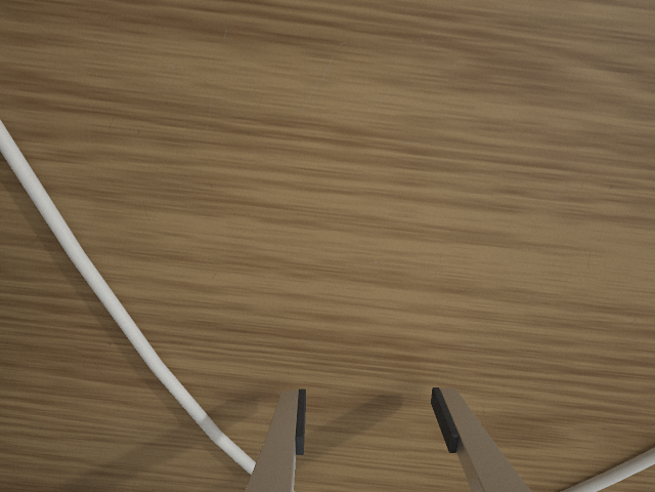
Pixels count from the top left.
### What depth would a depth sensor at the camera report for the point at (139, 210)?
13.1 cm

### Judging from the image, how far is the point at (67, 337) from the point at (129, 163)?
7.4 cm

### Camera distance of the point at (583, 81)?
11.6 cm

